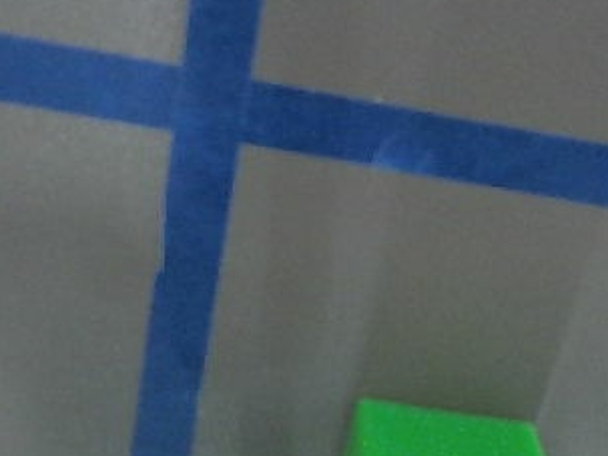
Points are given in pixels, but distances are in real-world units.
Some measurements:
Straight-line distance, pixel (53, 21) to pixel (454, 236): 66 mm.
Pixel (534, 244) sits 143 mm from the camera.
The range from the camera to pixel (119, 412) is 157 mm.
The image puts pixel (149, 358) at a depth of 152 mm.
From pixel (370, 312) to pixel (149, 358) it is 36 mm.
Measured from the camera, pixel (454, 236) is 143 mm away.
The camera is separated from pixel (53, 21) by 131 mm.
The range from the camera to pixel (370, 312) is 149 mm.
